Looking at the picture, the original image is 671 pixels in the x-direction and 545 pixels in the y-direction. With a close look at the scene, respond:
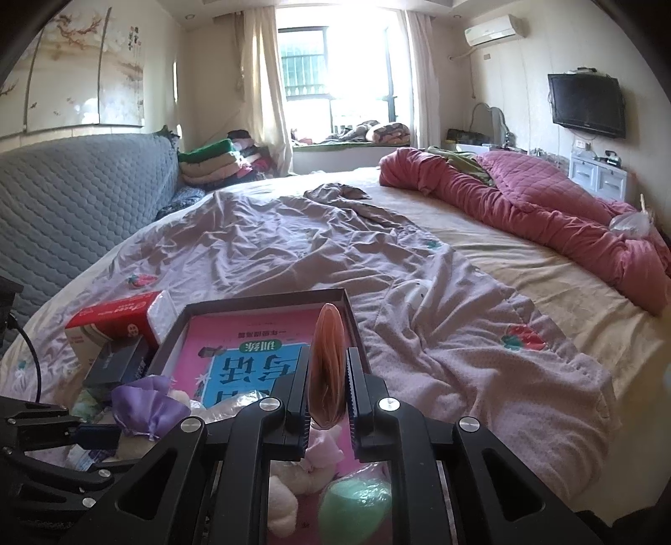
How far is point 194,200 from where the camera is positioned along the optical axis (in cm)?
133.1

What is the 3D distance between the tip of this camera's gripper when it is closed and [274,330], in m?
0.196

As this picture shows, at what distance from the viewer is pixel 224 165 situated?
165.4 centimetres

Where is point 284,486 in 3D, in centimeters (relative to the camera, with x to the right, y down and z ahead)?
(-2.9, 12.6, 12.6)

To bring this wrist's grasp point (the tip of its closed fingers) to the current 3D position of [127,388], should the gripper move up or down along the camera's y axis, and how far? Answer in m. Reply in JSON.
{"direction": "down", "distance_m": 0.028}

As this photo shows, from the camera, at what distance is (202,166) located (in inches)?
63.68

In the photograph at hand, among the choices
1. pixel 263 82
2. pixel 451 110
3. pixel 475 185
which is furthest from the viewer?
pixel 451 110

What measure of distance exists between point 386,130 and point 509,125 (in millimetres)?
1464

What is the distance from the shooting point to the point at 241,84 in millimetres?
2026

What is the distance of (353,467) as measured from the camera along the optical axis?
0.537 feet

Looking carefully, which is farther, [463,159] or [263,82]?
[263,82]

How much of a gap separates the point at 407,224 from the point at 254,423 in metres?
0.652

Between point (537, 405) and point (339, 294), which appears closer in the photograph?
point (537, 405)

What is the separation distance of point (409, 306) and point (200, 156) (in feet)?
6.409

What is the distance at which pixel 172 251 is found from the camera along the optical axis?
1.959ft

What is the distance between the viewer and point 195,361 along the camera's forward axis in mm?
267

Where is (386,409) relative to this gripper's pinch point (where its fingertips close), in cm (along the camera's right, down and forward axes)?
(1.6, 0.1, -5.7)

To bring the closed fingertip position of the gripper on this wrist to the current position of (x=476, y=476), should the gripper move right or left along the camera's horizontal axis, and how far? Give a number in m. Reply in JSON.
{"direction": "right", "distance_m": 0.033}

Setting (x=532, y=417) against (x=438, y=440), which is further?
(x=532, y=417)

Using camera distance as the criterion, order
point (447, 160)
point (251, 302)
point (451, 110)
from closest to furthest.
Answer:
1. point (251, 302)
2. point (447, 160)
3. point (451, 110)

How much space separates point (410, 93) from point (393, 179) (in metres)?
2.372

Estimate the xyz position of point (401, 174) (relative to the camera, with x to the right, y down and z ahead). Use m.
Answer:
(0.305, -0.481, 1.006)

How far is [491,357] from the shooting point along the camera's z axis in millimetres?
224

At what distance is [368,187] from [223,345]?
1.045 metres

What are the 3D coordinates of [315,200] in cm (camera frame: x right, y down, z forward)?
(-5.0, -28.2, 81.0)

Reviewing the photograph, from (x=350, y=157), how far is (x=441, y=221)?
2.464 meters

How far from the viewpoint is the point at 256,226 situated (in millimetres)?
705
